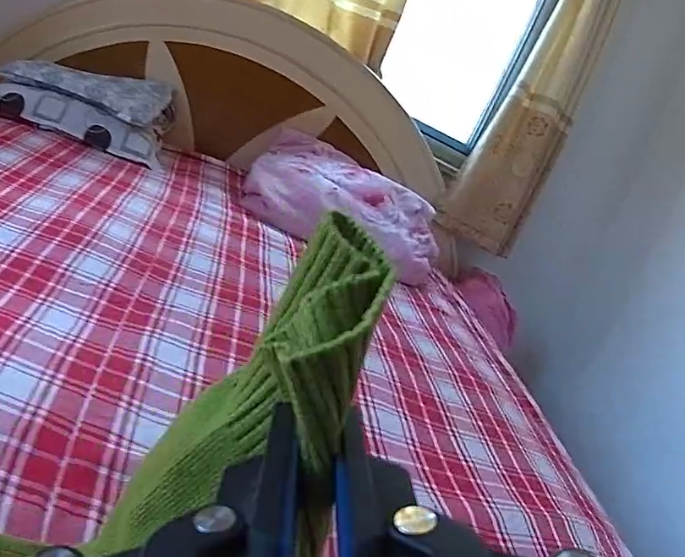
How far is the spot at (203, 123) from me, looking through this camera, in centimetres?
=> roughly 155.7cm
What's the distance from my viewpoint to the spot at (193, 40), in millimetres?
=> roughly 1441mm
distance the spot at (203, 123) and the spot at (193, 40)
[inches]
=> roughly 10.8in
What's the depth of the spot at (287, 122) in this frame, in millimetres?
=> roughly 1596mm
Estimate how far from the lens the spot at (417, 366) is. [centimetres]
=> roughly 93.6cm
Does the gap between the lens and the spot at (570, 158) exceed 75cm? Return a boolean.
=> true
